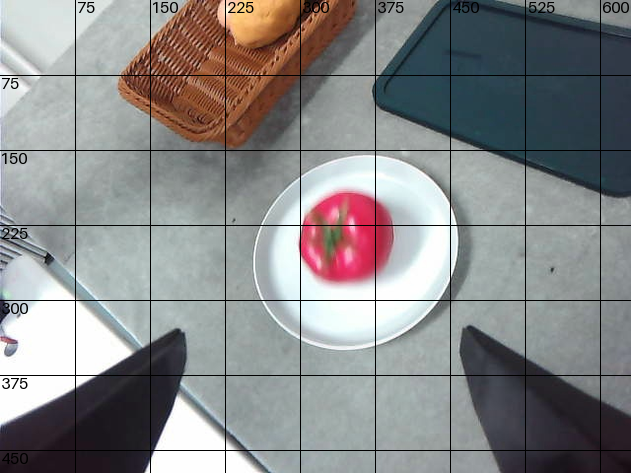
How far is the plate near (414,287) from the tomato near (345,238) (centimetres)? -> approximately 7.7 centimeters
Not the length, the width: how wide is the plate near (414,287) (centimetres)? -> approximately 18.6 centimeters
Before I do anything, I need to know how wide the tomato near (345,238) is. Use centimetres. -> approximately 7.6 centimeters
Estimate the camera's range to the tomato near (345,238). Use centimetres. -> approximately 34.6 centimeters
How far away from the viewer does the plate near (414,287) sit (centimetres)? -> approximately 37.2 centimeters
